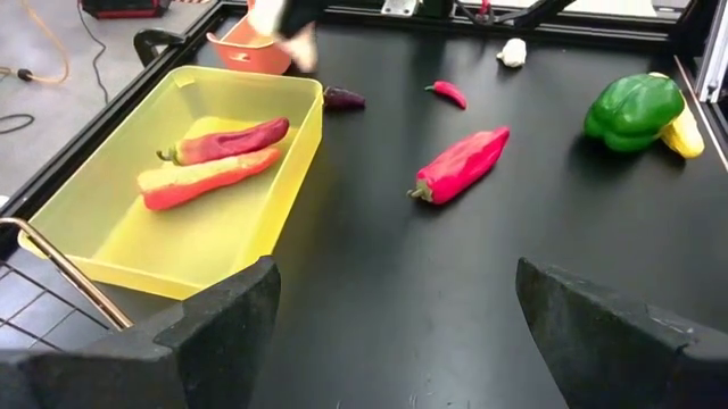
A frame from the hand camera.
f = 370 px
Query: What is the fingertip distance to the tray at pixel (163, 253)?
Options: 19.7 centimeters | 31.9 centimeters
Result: 31.9 centimeters
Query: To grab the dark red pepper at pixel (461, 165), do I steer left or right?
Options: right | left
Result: right
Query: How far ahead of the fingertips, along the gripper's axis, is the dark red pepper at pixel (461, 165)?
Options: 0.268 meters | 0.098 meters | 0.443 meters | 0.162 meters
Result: 0.268 meters
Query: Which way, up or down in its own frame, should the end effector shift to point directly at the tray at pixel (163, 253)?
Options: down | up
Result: down
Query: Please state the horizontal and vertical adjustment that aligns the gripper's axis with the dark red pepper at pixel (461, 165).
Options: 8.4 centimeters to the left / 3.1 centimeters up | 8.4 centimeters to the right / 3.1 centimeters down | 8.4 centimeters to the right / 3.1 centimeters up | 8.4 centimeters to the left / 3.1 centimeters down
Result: 8.4 centimeters to the right / 3.1 centimeters down
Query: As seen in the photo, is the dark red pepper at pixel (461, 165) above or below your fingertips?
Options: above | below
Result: above
